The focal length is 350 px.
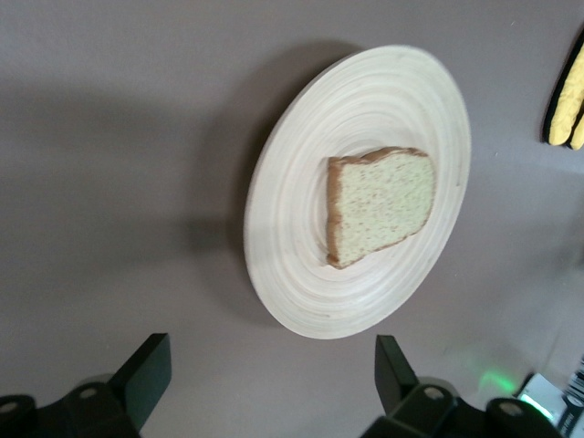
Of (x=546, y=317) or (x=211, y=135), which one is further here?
(x=546, y=317)

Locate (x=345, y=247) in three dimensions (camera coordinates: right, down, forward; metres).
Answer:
(0.052, 0.026, 0.367)

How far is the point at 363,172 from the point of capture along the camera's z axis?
346mm

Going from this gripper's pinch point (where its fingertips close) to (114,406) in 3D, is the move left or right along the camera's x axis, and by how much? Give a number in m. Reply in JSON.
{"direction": "left", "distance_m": 0.040}

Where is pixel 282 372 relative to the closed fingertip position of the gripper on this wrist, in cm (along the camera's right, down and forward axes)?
(-0.5, 11.8, 26.1)

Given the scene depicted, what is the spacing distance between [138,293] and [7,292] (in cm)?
8.4

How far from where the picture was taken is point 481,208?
577 mm

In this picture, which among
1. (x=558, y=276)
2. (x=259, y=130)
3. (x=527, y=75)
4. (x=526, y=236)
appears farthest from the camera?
(x=558, y=276)

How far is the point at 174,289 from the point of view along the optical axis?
0.307 metres

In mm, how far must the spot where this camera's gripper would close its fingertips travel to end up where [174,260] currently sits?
165

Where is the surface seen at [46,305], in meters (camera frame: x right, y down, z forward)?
(-0.179, 0.059, 0.252)

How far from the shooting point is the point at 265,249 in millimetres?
302

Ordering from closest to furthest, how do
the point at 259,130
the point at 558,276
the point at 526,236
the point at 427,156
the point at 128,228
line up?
the point at 128,228 → the point at 259,130 → the point at 427,156 → the point at 526,236 → the point at 558,276

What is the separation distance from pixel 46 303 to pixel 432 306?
1.764ft

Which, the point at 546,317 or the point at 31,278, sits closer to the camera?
the point at 31,278

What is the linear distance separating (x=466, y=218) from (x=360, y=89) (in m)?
0.344

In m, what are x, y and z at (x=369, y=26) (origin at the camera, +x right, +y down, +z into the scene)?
(0.071, -0.189, 0.337)

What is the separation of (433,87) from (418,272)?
0.728ft

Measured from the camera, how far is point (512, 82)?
1.669 feet

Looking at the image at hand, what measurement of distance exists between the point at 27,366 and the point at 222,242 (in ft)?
0.555

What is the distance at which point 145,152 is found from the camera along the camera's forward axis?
0.844 ft

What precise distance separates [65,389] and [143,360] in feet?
0.708

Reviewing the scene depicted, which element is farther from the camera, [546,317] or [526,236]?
[546,317]

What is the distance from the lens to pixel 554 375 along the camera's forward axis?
133.8 cm

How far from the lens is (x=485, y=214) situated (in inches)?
23.43

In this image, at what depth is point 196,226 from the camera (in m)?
0.300

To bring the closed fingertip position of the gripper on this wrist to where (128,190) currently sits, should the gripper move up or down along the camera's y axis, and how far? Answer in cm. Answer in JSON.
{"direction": "up", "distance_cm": 8.6}
